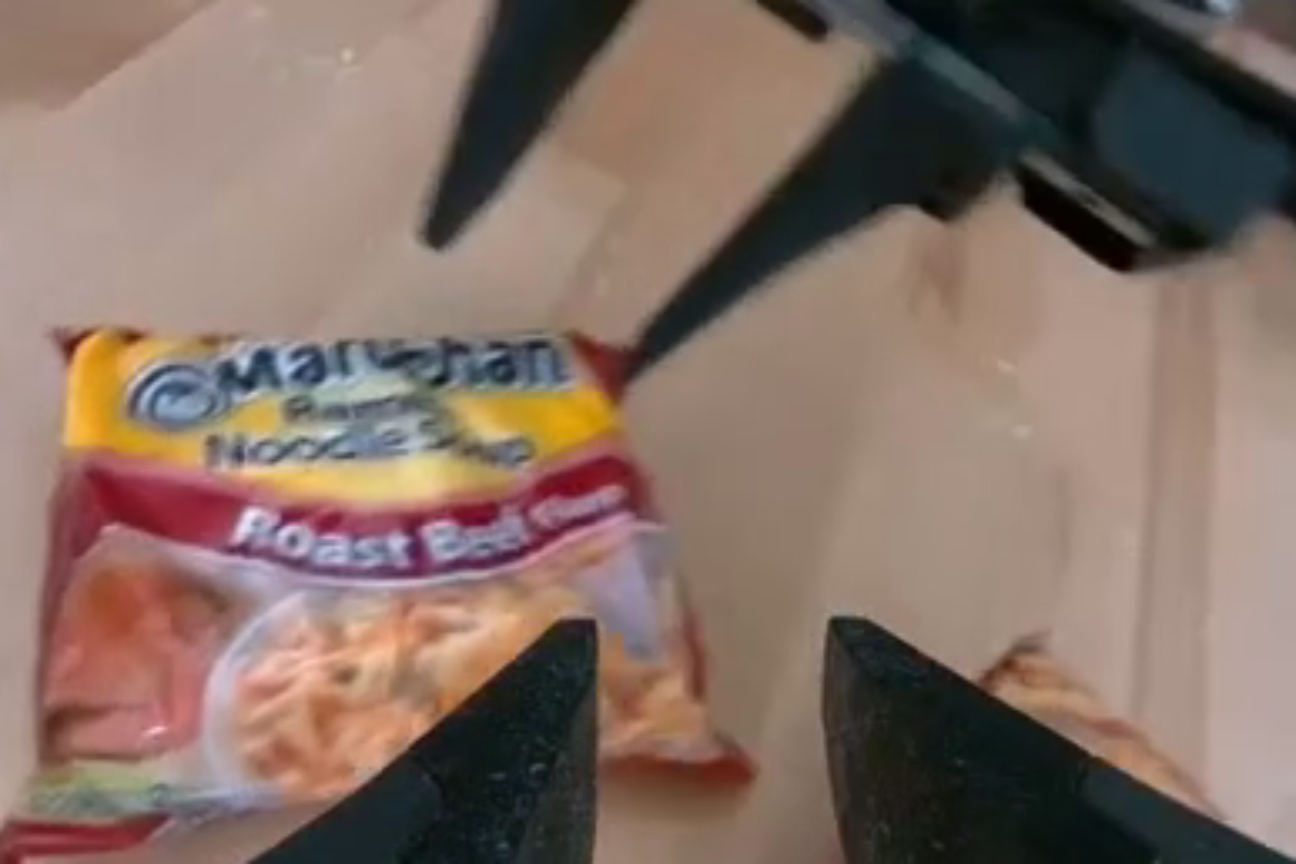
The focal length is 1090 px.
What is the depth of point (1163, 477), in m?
0.355
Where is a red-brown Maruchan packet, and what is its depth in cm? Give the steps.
Position in the image: (346, 507)
Opposite edges: (46, 602), (660, 523)
Size in pixels = √((660 − 46)² + (602 − 523)²) = 619 px
Physical size ≈ 12.1 cm
Distance = focal length × physical size / size in pixels = 1090 × 12.1 / 619 = 21.3 cm
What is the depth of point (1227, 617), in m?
0.326
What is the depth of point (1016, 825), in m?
0.066
